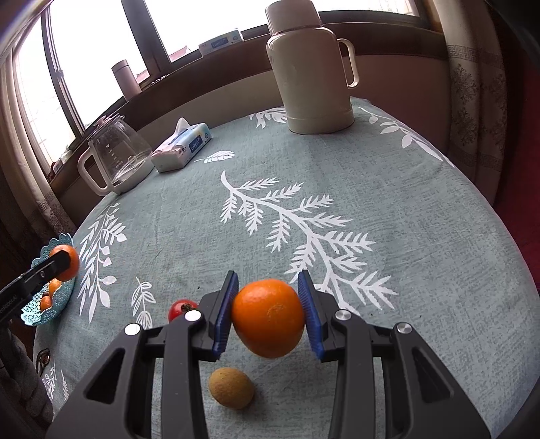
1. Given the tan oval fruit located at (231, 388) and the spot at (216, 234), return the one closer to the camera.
The tan oval fruit located at (231, 388)
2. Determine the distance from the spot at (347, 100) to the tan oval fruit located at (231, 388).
385 mm
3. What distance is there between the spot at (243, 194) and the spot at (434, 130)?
787 mm
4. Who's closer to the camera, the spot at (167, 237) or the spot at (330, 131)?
The spot at (167, 237)
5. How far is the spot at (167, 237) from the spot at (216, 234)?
77 mm
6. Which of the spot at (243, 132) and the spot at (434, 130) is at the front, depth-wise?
The spot at (243, 132)
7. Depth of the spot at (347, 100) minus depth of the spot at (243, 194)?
40 mm
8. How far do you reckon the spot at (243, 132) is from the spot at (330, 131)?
197 mm
